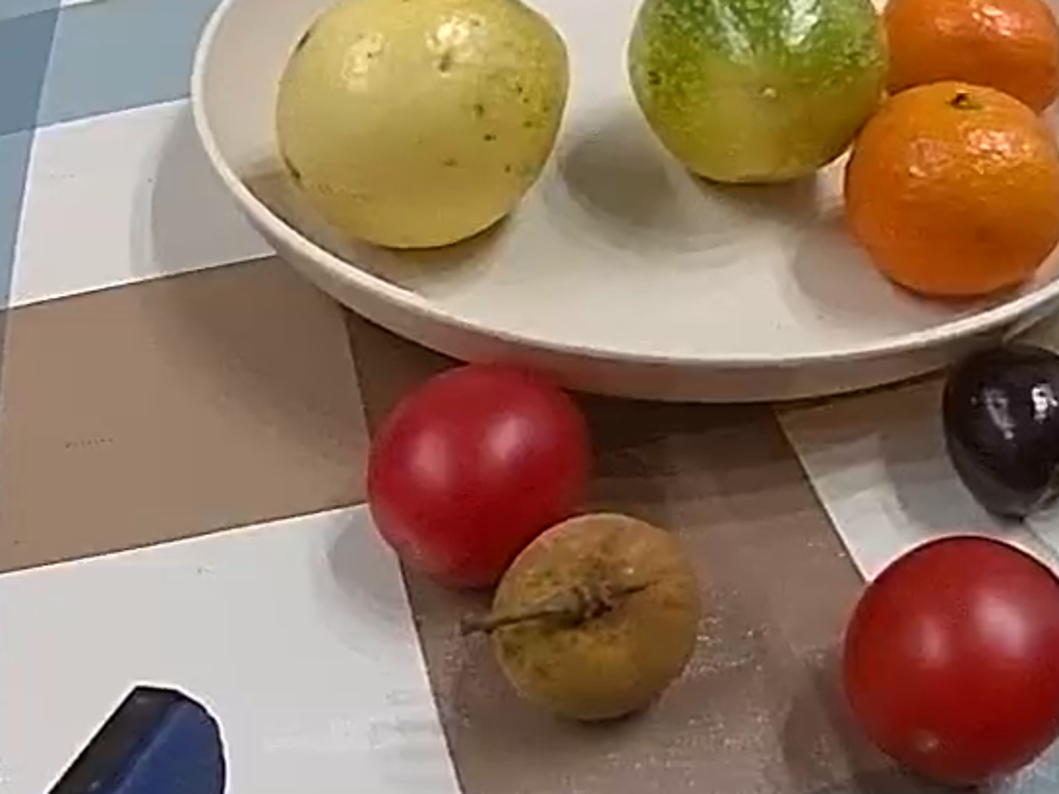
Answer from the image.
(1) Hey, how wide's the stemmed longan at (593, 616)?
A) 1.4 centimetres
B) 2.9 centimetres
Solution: B)
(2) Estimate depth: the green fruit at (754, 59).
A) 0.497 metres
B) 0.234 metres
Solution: B)
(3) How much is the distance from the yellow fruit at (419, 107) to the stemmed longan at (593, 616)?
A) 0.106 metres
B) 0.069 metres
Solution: A)
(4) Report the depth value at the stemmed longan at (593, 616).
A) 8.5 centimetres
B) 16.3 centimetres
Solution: B)
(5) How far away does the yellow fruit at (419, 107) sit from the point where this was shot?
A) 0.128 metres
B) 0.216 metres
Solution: B)
